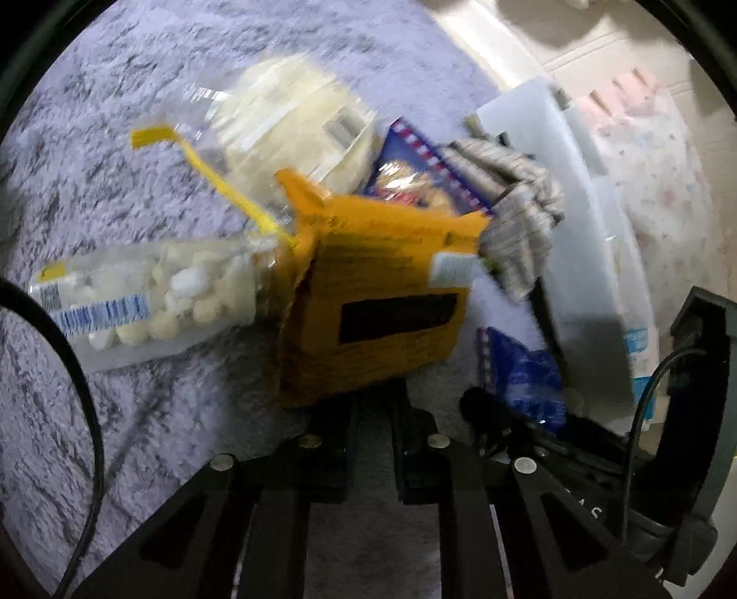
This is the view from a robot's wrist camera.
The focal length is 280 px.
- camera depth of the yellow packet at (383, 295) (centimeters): 9
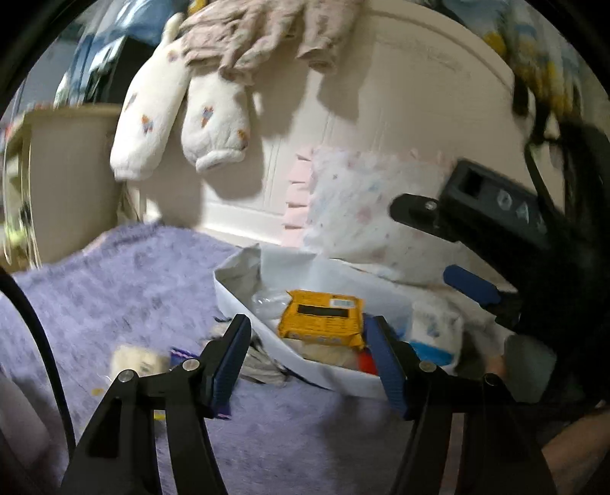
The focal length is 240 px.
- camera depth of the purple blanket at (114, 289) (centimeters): 32
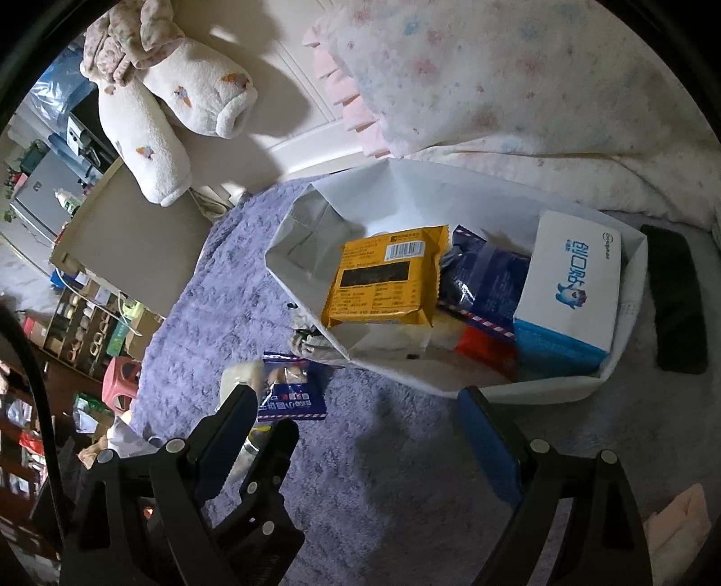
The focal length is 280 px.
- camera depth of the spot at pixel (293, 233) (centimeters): 32
